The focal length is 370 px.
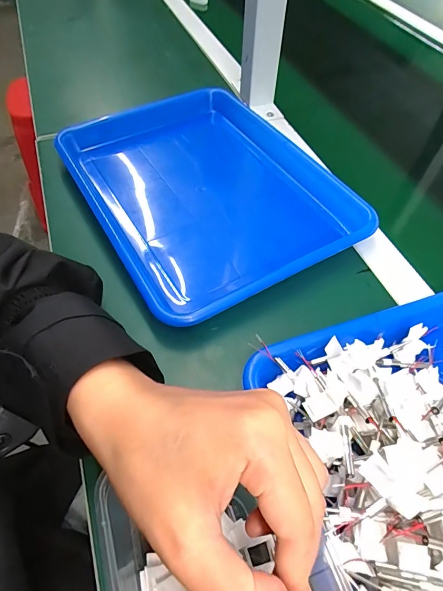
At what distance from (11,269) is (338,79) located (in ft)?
2.092

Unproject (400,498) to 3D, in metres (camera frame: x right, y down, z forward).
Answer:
(0.093, 0.105, 0.195)

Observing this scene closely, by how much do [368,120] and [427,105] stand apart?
117 mm

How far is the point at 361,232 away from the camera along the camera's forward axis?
0.367 meters

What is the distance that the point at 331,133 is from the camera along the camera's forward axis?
2.482 feet

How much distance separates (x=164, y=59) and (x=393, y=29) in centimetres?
39.8

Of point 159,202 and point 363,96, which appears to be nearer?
point 159,202

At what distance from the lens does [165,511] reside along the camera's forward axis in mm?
143

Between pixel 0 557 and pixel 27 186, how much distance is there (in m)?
1.492

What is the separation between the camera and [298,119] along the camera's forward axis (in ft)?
2.296

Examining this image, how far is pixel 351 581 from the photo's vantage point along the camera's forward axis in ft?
0.661

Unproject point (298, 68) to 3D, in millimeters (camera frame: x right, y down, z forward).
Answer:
(123, -361, 597)

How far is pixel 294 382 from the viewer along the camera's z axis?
0.277 meters

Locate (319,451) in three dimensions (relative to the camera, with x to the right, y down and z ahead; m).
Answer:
(0.059, 0.093, 0.224)

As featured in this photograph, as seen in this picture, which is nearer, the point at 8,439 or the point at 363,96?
the point at 8,439

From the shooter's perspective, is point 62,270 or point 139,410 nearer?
point 139,410

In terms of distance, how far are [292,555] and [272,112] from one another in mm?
534

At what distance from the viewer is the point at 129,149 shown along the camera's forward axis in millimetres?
496

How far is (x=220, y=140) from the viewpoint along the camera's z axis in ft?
1.694

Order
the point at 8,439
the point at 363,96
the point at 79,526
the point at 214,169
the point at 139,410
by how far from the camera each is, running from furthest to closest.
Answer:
1. the point at 363,96
2. the point at 214,169
3. the point at 79,526
4. the point at 8,439
5. the point at 139,410

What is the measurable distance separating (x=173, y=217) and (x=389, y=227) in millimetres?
722

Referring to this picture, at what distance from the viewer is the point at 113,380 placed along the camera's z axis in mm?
191

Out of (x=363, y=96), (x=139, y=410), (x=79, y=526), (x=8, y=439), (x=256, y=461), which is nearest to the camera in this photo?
(x=256, y=461)
